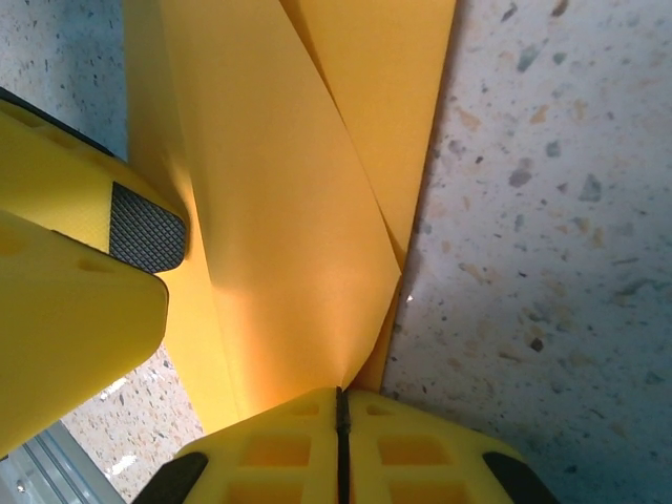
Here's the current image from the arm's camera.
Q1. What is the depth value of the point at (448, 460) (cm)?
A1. Roughly 6.3 cm

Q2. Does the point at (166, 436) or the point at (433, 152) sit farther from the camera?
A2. The point at (166, 436)

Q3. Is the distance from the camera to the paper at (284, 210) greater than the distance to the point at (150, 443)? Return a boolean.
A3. False

